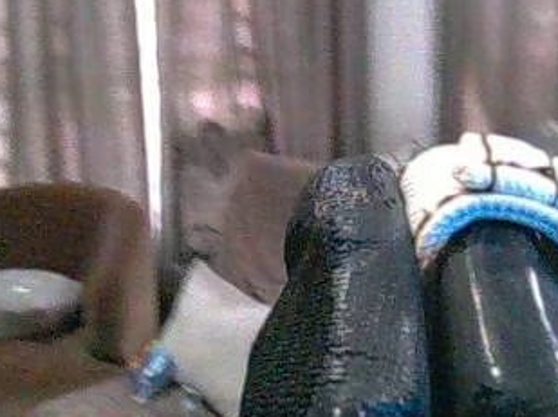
Estimate depth: the blue-edged white cloth seen at (499, 181). (Unit: centimetres)
The blue-edged white cloth seen at (499, 181) sits about 8.2 centimetres away.
Tell me the distance between the camera and the spot at pixel (378, 273). (Unit: centimetres)
It's 6.9 centimetres away.
distance from camera to the spot at pixel (282, 322)? (Unit: centimetres)
Depth: 6.9 centimetres.
Estimate the camera's range to the spot at pixel (544, 185). (Unit: centimetres)
I'd say 8.2 centimetres.
How far away from the viewer does the spot at pixel (248, 410) sit? (Unit: centimetres)
6.6 centimetres from the camera.
Determine whether the spot at pixel (349, 311) is located at a distance greater than 4.5 centimetres from the camera.
Yes.
Depth estimate for the spot at pixel (484, 185), please. (Unit: centimetres)
It's 8.1 centimetres away.
